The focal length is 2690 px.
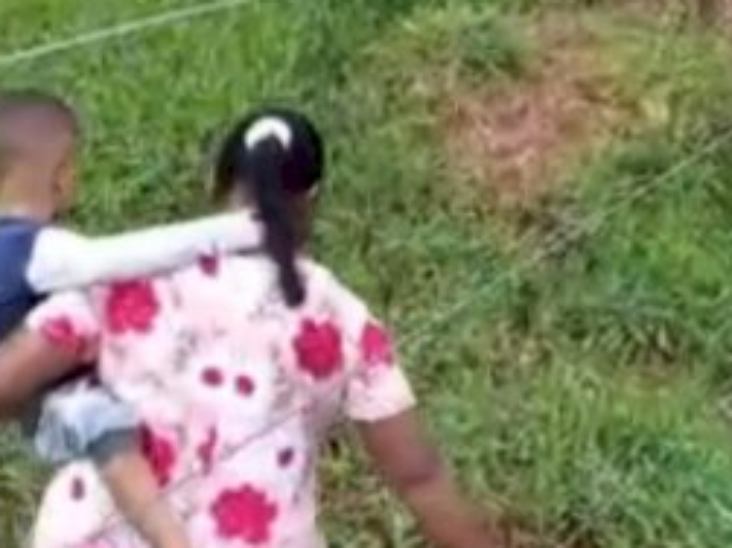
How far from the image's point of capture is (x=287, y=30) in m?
7.40

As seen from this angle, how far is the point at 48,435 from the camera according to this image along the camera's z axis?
348 centimetres

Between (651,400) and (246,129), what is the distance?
8.22 feet

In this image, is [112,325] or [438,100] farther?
[438,100]

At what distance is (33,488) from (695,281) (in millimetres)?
1811

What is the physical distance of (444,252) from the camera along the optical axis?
645cm

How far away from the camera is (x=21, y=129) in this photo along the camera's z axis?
3476 millimetres

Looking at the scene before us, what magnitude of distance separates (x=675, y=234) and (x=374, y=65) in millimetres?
1116

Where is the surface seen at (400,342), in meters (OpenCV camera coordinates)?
(0.08, 0.15, 5.91)

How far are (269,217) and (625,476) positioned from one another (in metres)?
2.12

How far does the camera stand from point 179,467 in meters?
3.50

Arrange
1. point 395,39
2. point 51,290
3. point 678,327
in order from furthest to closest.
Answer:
1. point 395,39
2. point 678,327
3. point 51,290

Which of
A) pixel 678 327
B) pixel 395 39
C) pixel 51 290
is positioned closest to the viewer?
pixel 51 290

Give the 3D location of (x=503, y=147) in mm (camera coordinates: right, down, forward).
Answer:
(356, -330, 6995)

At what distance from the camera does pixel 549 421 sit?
5.64 metres

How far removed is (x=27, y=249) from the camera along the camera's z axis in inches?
136

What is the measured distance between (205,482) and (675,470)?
7.19ft

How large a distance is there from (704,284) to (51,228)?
3.16 m

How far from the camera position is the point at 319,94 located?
23.4ft

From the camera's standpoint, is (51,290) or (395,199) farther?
(395,199)

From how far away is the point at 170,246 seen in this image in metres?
3.45

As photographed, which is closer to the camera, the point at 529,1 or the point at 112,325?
the point at 112,325

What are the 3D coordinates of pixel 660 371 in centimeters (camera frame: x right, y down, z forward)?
(68, 22, 616)
